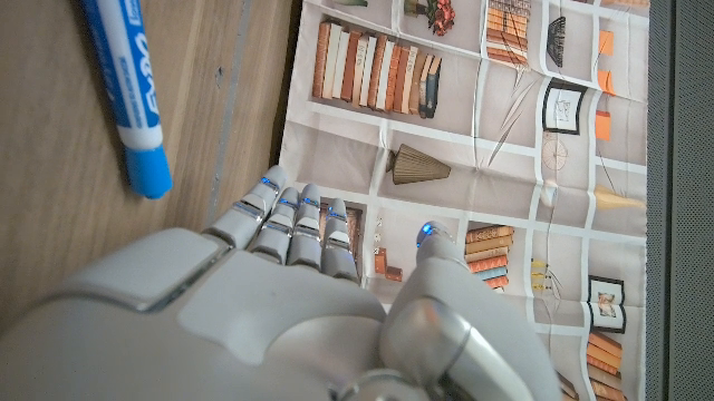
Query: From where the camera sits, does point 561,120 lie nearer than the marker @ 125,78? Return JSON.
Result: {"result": false}
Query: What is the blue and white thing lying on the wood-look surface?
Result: It is an Expo marker with a blue cap.
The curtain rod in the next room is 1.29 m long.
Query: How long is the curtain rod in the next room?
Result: The curtain rod in the next room is 1.29 m long.
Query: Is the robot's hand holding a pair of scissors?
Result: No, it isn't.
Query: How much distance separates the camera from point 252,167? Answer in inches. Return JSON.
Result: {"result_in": 14.1}
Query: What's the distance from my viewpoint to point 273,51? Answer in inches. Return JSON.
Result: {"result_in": 15.0}
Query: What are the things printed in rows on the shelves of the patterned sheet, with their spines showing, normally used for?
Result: They are books, which are normally used for reading.
